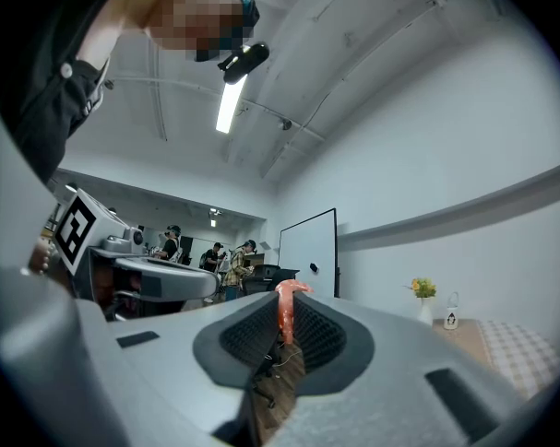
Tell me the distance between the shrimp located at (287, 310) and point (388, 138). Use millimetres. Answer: roughly 1602 millimetres
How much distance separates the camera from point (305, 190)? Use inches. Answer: roughly 86.2 inches
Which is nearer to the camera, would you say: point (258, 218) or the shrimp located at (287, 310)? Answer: the shrimp located at (287, 310)
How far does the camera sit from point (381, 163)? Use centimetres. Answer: roughly 104.7 centimetres
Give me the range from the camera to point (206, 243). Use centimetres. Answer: roughly 550.1 centimetres
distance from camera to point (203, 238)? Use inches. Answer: roughly 223.2 inches
